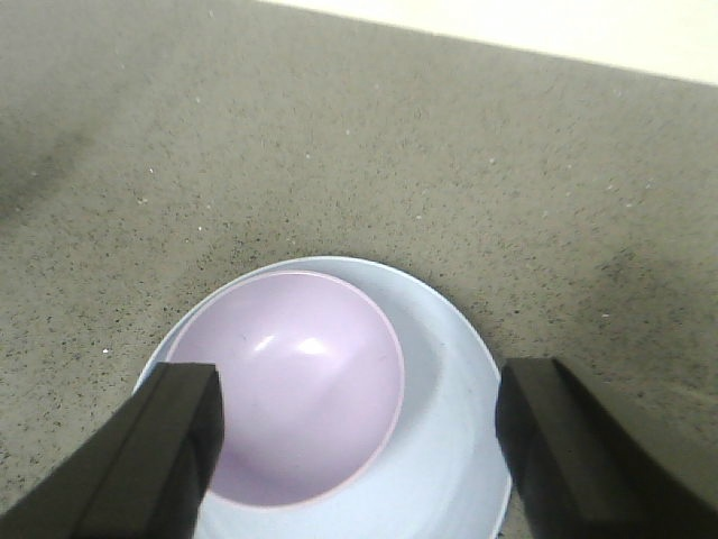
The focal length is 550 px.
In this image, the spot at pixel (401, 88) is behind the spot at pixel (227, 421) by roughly 17 centimeters.
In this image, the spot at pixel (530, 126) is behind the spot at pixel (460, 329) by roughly 13 centimeters.
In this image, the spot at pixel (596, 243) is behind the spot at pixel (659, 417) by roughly 7 centimeters.
